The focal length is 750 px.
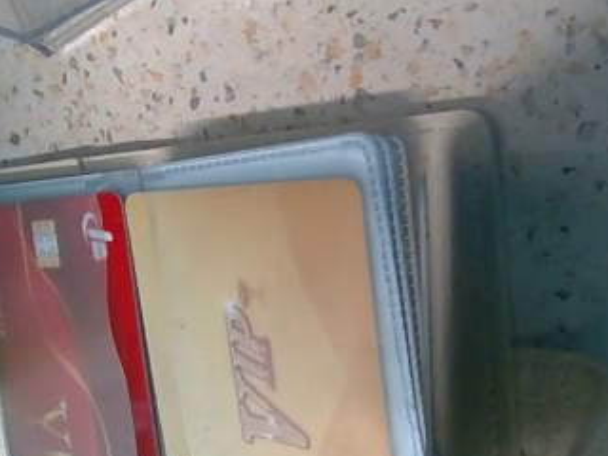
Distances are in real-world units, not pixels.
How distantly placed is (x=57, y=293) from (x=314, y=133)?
0.074m

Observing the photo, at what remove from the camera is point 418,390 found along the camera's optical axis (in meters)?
0.127

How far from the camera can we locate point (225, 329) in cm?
14.9

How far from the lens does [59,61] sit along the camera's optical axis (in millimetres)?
188

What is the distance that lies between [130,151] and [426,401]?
0.092 metres

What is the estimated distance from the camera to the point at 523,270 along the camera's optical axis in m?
0.123

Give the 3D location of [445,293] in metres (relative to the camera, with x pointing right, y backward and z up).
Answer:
(0.024, -0.126, -0.011)

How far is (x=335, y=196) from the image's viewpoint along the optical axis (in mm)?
131

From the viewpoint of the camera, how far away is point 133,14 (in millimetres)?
171

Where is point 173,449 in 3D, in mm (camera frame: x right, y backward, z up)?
(-27, -163, -47)

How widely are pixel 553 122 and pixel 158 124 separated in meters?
0.090

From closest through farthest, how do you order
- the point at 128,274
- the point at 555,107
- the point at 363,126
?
the point at 555,107 < the point at 363,126 < the point at 128,274

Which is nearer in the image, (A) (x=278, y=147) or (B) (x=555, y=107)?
(B) (x=555, y=107)

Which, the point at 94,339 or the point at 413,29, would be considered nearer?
the point at 413,29

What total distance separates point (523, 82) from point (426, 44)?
0.019 metres

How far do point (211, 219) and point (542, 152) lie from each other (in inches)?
2.51

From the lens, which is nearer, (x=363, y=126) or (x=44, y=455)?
(x=363, y=126)

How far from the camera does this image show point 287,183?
0.136 m

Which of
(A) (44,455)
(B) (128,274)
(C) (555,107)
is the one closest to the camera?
(C) (555,107)

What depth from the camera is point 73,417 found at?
182 mm

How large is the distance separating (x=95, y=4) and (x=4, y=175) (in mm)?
56

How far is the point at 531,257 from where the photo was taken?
12.2 cm

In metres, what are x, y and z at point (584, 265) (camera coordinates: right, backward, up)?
(0.046, -0.117, -0.006)
